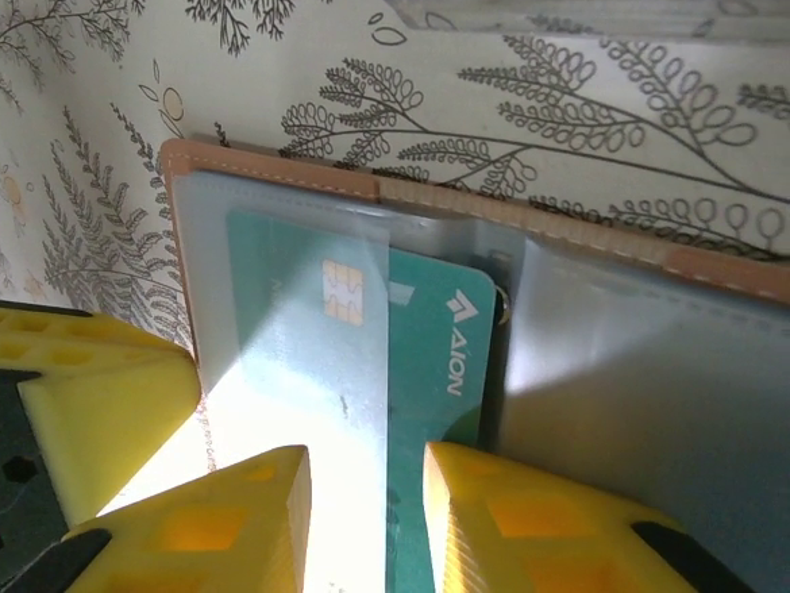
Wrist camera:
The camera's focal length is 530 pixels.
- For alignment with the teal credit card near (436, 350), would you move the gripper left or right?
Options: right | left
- right
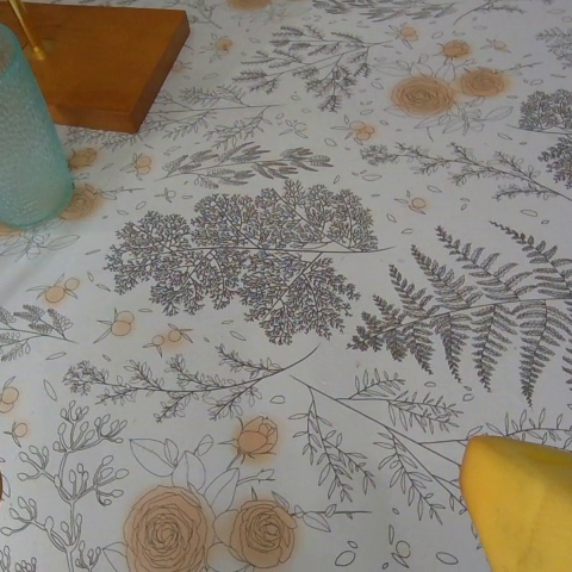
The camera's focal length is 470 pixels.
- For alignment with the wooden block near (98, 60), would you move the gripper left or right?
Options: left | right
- left
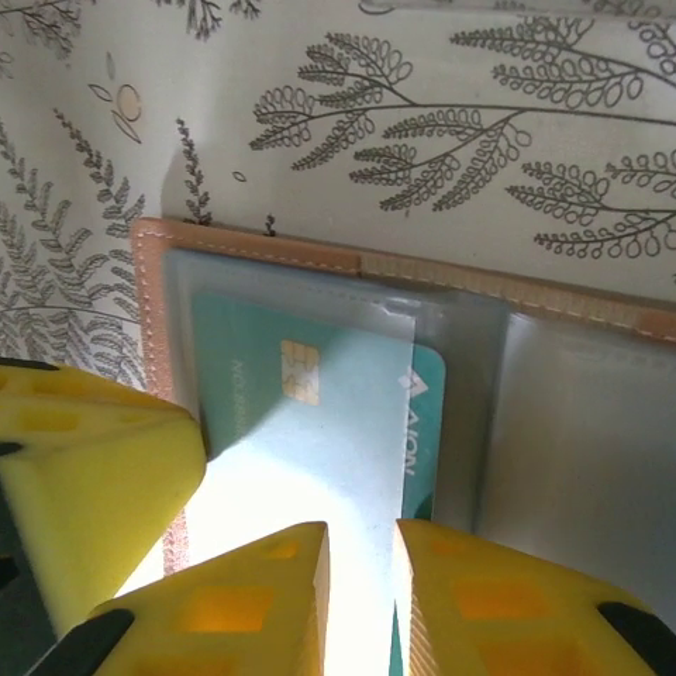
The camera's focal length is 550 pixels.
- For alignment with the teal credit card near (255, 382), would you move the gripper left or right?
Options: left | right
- left
